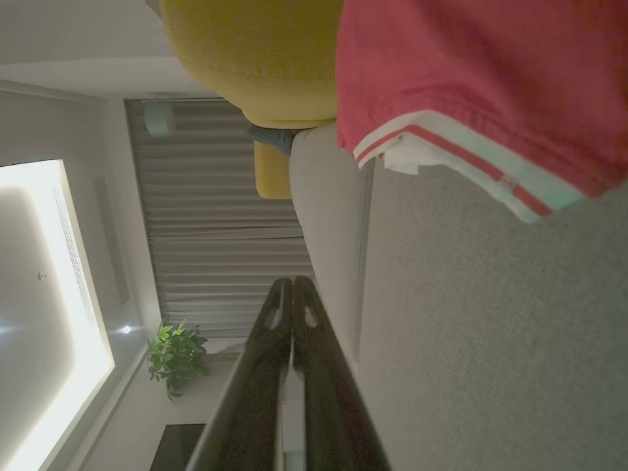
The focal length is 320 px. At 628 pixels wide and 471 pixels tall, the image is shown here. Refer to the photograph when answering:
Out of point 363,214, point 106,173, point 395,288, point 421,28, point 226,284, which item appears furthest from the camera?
point 226,284

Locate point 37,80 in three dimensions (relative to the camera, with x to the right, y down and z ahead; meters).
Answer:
(-1.847, -1.044, 2.048)

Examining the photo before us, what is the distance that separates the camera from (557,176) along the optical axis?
10.3 centimetres

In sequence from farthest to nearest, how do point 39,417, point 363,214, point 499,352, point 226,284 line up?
point 226,284
point 39,417
point 363,214
point 499,352

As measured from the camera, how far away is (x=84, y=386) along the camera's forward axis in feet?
9.60

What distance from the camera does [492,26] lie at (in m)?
0.11

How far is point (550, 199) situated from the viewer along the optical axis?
104 millimetres

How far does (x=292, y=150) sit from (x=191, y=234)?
2.05 meters

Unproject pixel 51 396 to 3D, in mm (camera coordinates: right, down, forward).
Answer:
(-2293, 1397, 2497)

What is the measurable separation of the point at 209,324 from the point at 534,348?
4468 millimetres

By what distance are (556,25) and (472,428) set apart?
7.94 inches

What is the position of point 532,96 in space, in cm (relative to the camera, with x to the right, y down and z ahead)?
(6.7, -4.3, 10.6)

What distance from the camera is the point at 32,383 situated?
2301 mm

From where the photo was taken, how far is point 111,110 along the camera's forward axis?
3.28 m

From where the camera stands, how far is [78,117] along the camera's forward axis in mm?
2917

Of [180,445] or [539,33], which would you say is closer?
[539,33]

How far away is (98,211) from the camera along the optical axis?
322.7 cm

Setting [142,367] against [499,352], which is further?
[142,367]

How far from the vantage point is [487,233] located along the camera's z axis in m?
0.18

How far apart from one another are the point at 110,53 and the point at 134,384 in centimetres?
330.0

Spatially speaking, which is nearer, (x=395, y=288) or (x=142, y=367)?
(x=395, y=288)

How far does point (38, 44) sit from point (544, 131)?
7.283 feet

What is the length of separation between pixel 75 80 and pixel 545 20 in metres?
2.82
